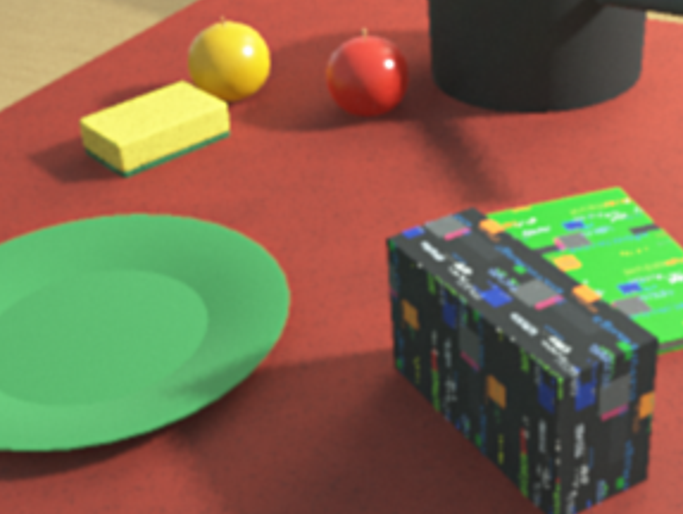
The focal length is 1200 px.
Operator: Which one is more distant from the lens: the box at (522, 360) or the plate at (86, 331)? Reply in plain English.
Robot: Probably the plate.
Operator: How far is pixel (329, 132) away from the plate at (86, 331)? Reply in plain English.
Robot: About 33.2 cm.
Operator: What's the length of the vector from the sponge at (153, 129) to pixel (84, 489)? Reply in plain English.
Robot: They're about 40.2 cm apart.
Operator: Pixel (529, 22) is how far from pixel (548, 55)? Reply in plain English.
Robot: It's about 3.5 cm.
Operator: Looking at this photo, what's the depth of the pot at (550, 27)? Reply in plain English.
Robot: It's roughly 100.3 cm from the lens.
Operator: I'm trying to tell which is farther from the camera, pixel (101, 500) or the sponge at (153, 129). Reply in plain English.
Robot: The sponge at (153, 129) is deeper.
